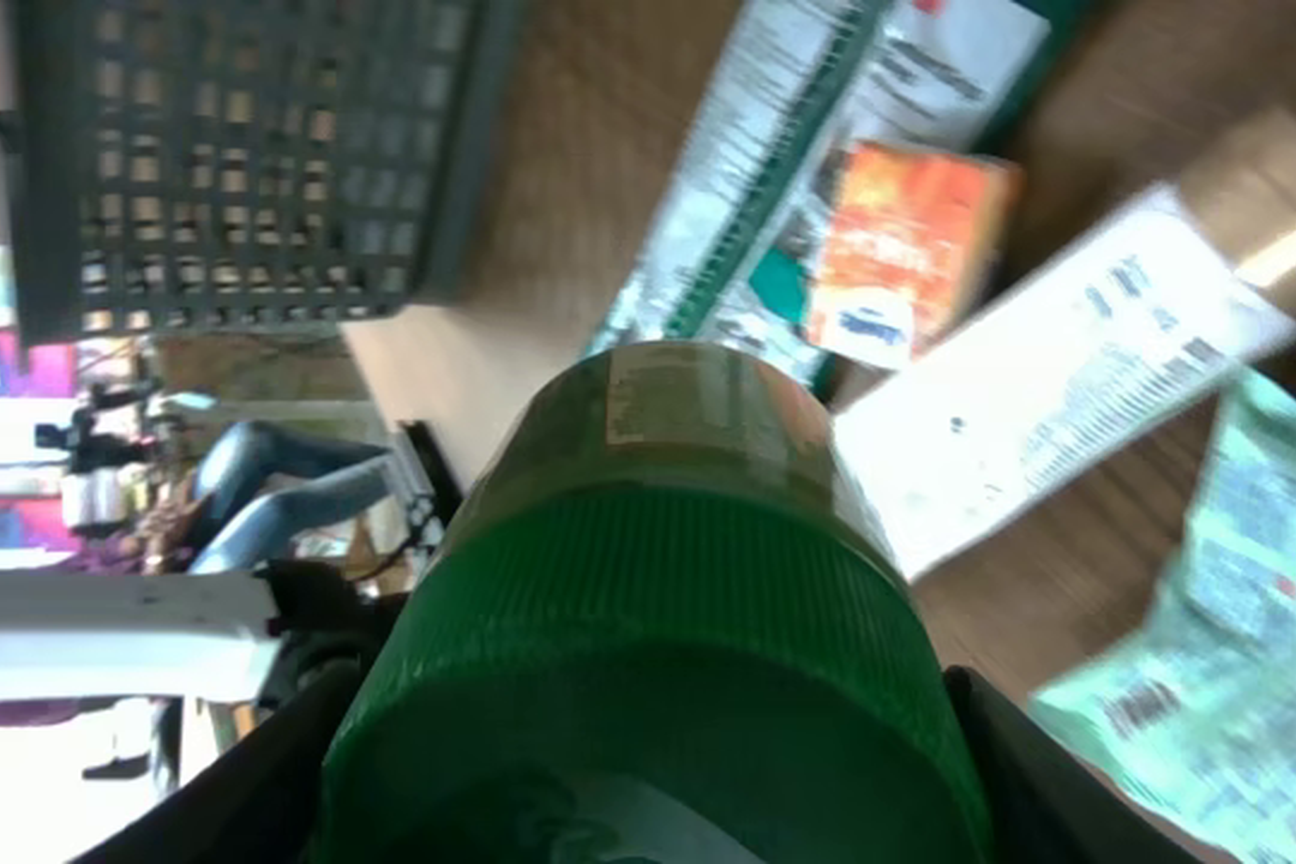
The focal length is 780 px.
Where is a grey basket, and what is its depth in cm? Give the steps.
Location: (246, 140)
Edges: (6, 172), (483, 172)
Span in the image = 483 − 6 = 477 px
Physical span ≈ 27.8 cm
Depth = focal length × physical span / span in the image = 780 × 27.8 / 477 = 45.5 cm
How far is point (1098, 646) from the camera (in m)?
0.246
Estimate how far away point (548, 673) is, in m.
0.066
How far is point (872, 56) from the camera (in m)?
0.290
